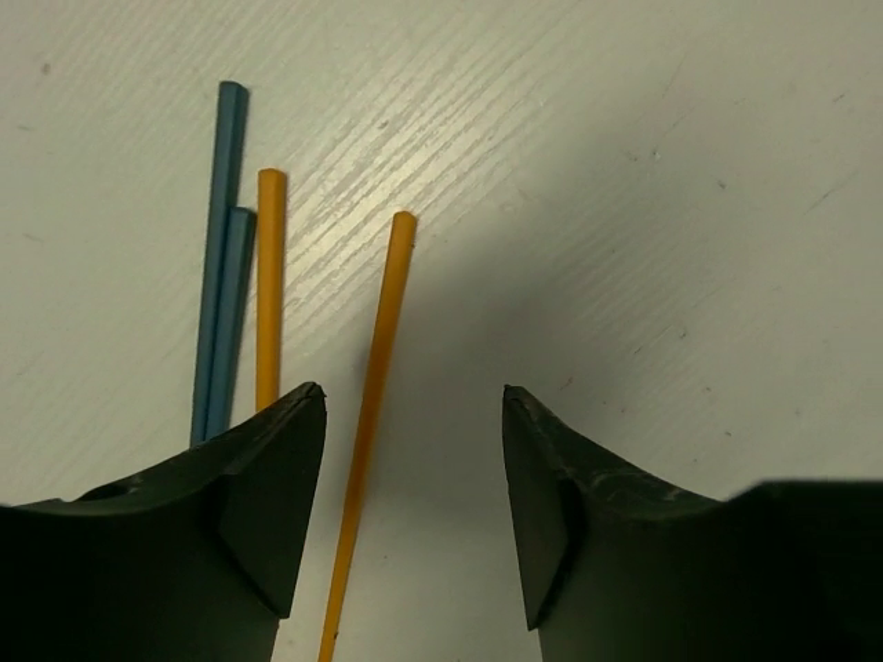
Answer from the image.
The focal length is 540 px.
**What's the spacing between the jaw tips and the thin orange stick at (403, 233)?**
0.052m

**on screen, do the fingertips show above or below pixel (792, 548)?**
above

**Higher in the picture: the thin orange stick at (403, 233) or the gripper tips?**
the thin orange stick at (403, 233)

